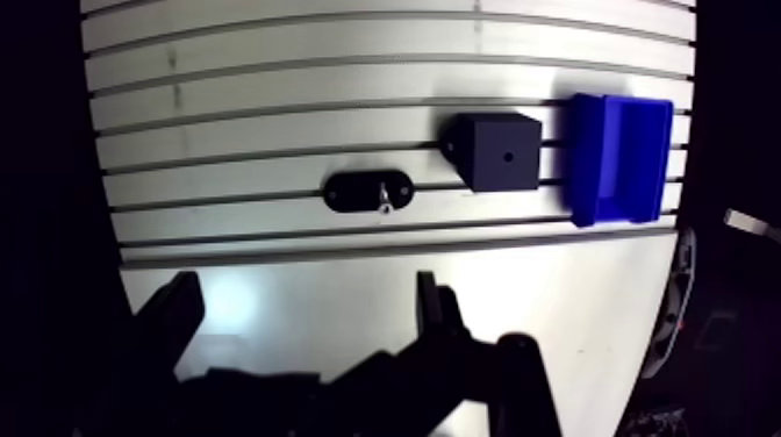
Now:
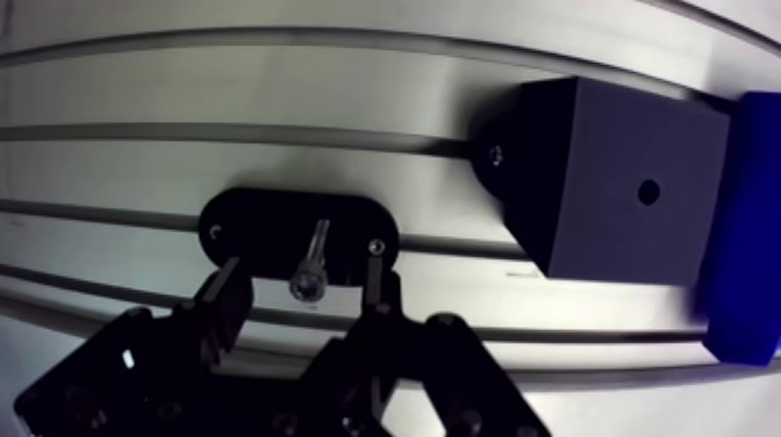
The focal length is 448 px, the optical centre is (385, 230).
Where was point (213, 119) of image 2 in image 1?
[324, 144]
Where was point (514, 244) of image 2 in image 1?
[461, 182]
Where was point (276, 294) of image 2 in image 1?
[363, 219]
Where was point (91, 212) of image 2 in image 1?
[253, 196]
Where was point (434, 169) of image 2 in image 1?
[423, 154]
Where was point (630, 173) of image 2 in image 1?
[499, 151]
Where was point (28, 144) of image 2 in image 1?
[207, 166]
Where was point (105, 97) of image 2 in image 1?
[261, 138]
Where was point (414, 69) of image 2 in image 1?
[411, 113]
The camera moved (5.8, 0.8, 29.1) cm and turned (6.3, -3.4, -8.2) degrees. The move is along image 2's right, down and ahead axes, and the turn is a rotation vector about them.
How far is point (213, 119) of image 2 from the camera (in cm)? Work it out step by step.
Match in image 1: (324, 144)
Lens distortion: too large to triangulate
Depth by eye ≈ 20.9 cm
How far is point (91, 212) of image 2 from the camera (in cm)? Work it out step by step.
Match in image 1: (253, 196)
Lens distortion: too large to triangulate
Depth by eye ≈ 22.9 cm
